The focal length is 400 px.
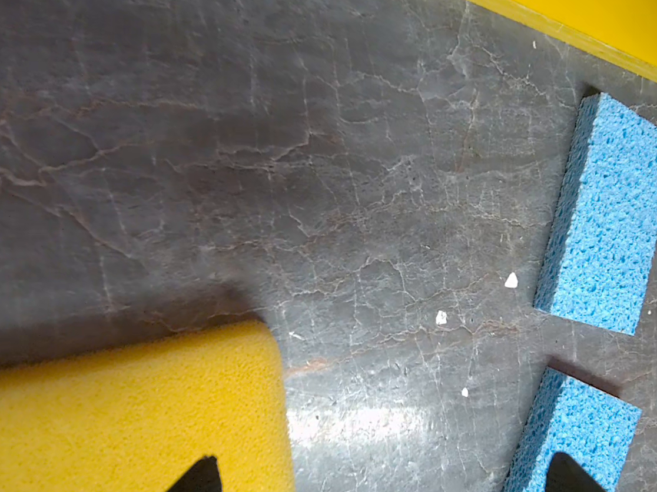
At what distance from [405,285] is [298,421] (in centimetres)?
7.7

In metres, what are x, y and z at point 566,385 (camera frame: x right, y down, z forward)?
(0.136, 0.074, 0.208)

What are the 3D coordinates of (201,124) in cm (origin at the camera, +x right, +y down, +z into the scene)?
(-4.8, -4.4, 16.4)

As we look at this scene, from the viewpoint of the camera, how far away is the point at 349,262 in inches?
7.28

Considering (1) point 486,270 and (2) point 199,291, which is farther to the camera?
(1) point 486,270

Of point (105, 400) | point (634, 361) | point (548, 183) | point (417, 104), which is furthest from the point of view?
point (634, 361)

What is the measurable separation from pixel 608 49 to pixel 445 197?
0.13m

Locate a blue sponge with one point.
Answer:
(584,427)

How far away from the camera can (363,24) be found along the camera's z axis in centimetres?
17.8

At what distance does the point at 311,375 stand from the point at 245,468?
45 millimetres

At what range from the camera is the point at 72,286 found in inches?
6.20

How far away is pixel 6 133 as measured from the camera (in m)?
0.15

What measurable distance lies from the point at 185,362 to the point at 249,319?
3.5 cm

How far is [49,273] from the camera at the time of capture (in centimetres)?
15.5

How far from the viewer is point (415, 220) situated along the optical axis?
0.631 ft

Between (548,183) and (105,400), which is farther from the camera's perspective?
(548,183)

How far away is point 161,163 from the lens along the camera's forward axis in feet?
0.53

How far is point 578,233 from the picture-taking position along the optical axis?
0.20 metres
